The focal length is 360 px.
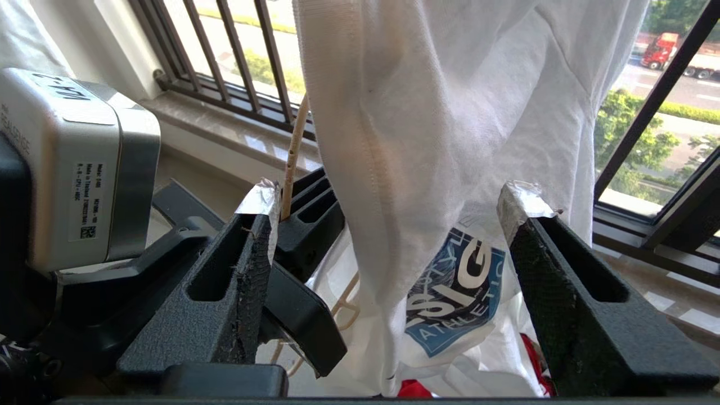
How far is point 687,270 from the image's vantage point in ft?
2.10

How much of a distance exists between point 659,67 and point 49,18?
1.38 meters

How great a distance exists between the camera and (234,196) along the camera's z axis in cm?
125.3

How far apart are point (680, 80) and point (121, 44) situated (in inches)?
51.26

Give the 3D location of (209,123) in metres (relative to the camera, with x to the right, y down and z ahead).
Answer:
(-0.467, -0.248, 1.109)

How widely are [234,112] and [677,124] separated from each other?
3.391 ft

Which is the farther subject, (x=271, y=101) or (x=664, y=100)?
(x=271, y=101)

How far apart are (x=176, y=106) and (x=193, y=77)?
14.3cm

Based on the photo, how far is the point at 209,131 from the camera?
109.3 cm

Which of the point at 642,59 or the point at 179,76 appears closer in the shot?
the point at 642,59

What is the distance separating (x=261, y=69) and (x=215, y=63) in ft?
0.45

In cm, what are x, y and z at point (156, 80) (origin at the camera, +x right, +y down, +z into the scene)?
(-66.1, -39.9, 115.6)

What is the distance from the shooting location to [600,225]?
70.2 centimetres

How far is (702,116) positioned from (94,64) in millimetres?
1479

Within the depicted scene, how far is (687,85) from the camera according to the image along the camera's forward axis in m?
0.55

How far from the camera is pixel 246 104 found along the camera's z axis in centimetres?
105.6

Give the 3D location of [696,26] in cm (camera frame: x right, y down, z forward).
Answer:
(45.3, -24.1, 48.7)

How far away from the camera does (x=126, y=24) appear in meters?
1.03

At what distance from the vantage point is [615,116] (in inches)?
24.84

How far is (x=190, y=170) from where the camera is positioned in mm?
1360
